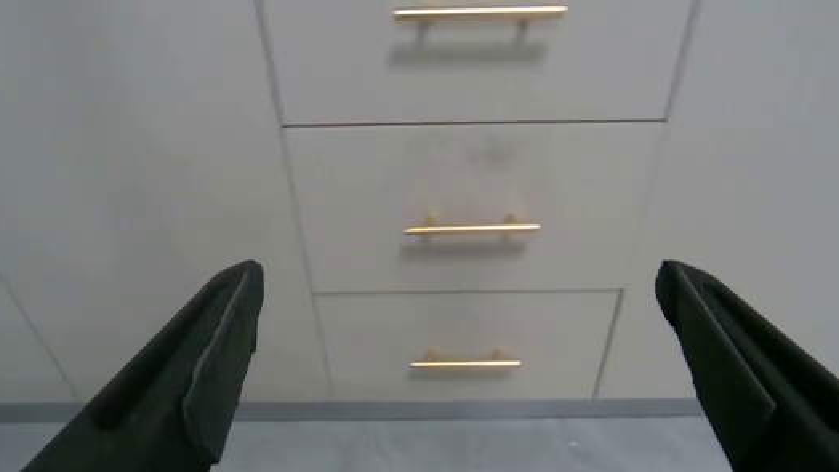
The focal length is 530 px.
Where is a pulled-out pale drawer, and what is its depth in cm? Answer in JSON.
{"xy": [557, 175], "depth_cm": 57.2}
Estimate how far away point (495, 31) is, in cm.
48.7
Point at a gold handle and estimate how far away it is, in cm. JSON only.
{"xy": [511, 226], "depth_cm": 59.5}
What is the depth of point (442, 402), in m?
0.886
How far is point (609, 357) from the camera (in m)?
0.741
